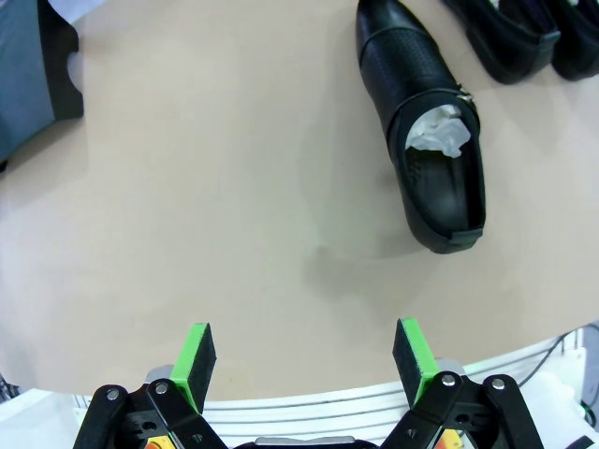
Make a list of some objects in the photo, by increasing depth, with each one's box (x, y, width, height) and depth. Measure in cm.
black leather shoe: [443, 0, 117, 84], 22.9 cm
white tissue paper: [405, 105, 66, 53], 25.4 cm
black leather shoe: [357, 0, 129, 253], 25.6 cm

